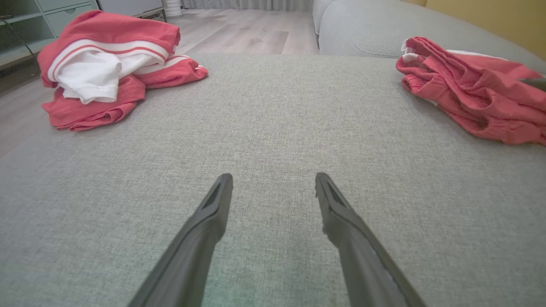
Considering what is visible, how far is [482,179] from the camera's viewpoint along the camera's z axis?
0.479 feet

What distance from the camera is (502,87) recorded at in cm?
15.7

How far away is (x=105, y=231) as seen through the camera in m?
0.129

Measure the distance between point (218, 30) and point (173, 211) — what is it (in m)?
2.441

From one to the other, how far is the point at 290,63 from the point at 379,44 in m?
0.368

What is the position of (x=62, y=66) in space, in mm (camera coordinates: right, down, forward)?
(-212, -97, 197)

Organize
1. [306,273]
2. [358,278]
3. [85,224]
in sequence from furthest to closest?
1. [85,224]
2. [306,273]
3. [358,278]

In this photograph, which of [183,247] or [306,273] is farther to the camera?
[306,273]

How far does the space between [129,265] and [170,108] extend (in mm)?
159

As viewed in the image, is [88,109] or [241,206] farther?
[88,109]

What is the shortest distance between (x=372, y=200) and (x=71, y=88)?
28.0cm

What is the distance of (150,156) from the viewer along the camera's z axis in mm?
171

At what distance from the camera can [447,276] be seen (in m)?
0.109

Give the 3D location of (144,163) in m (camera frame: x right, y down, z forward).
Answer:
(-0.103, 0.001, 0.165)

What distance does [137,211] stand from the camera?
0.450ft

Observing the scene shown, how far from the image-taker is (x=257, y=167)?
15.9cm

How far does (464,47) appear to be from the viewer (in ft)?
1.656
